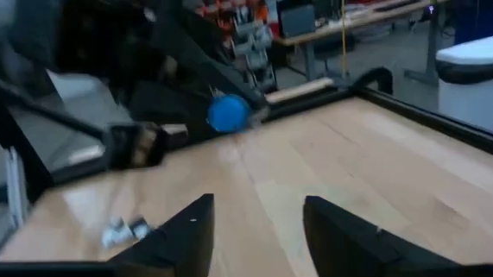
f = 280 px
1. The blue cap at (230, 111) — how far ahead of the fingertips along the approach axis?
Still 0.059 m.
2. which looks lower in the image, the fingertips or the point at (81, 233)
In the image, the point at (81, 233) appears lower than the fingertips.
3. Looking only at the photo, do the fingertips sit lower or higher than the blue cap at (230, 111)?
The fingertips are lower in the photo.
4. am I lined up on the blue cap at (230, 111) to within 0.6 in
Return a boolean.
False
